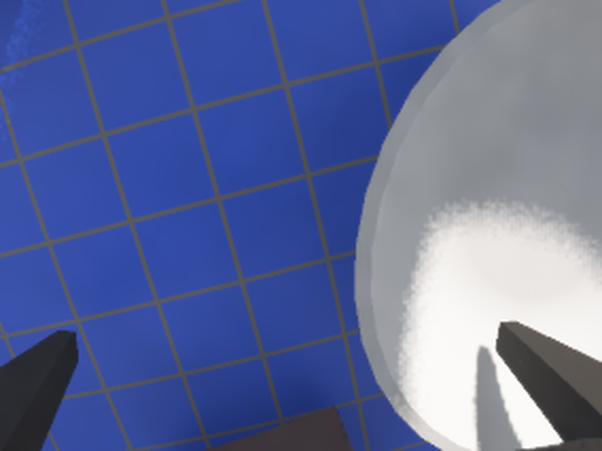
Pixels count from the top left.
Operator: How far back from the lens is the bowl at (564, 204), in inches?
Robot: 5.4 in
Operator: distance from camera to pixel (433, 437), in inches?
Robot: 4.7 in
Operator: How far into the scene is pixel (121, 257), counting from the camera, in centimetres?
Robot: 13.1 cm
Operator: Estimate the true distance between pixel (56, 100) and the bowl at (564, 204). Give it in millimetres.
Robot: 121 mm
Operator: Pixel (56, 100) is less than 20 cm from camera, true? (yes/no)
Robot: yes
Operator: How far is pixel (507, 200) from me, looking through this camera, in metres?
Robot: 0.134 m
